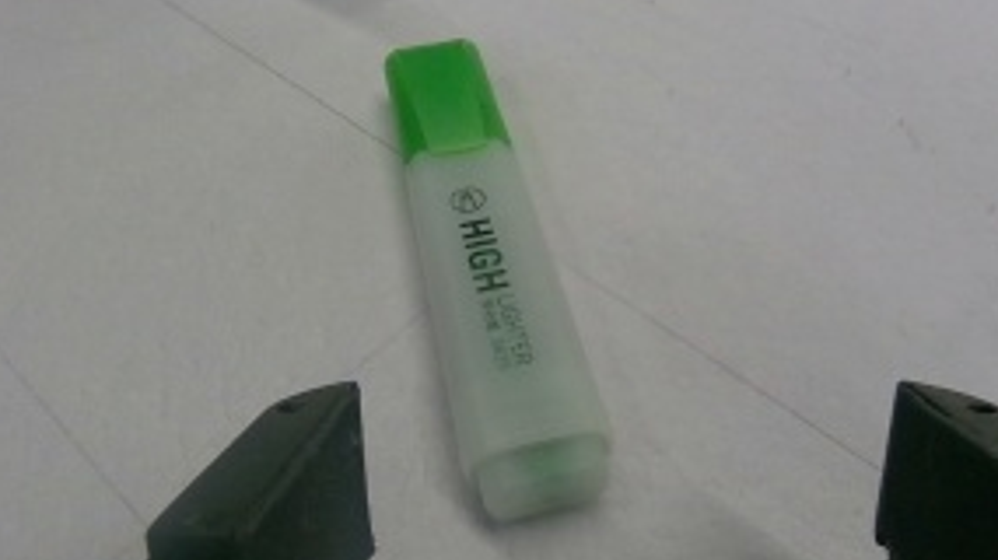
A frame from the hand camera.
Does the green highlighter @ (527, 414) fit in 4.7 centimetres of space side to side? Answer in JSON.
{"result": true}

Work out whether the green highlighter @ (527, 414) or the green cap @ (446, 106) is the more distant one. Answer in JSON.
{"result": "green cap"}

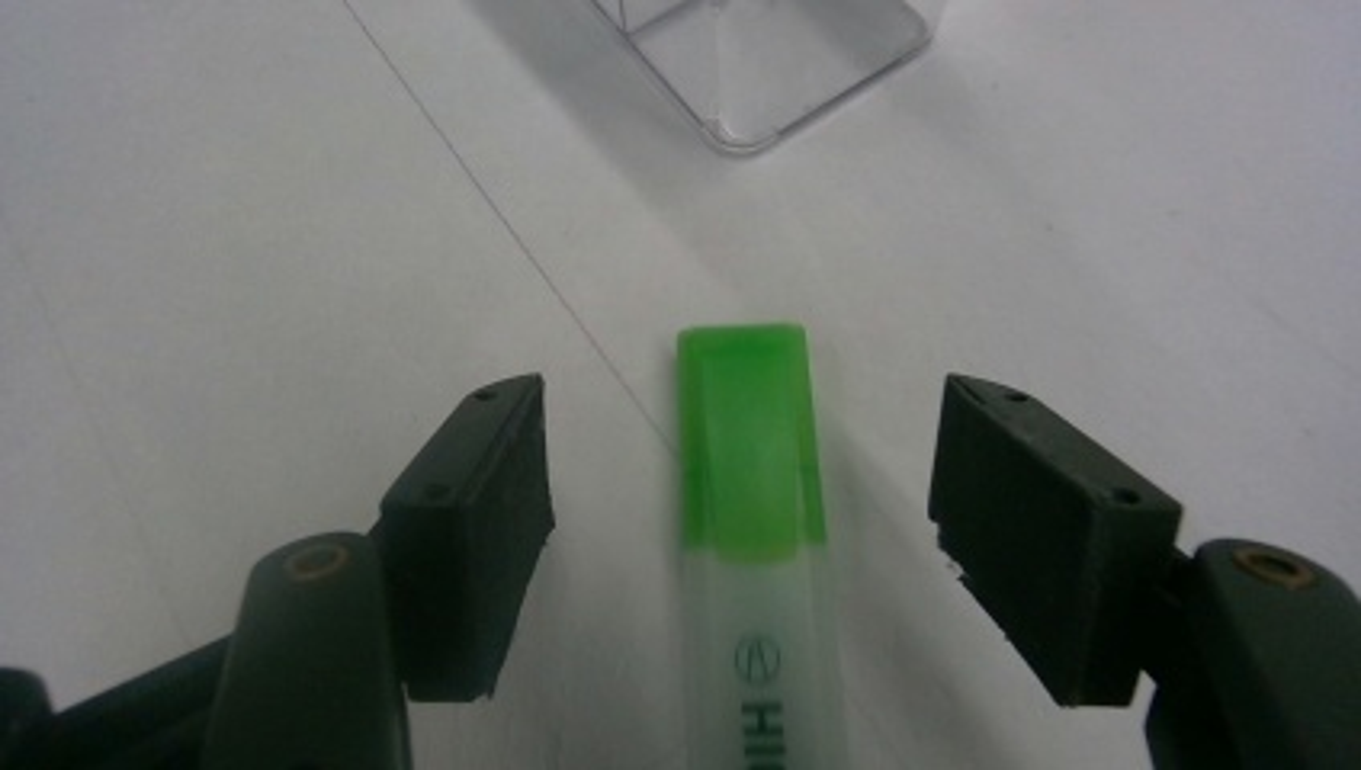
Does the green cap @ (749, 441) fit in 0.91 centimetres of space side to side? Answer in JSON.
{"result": false}

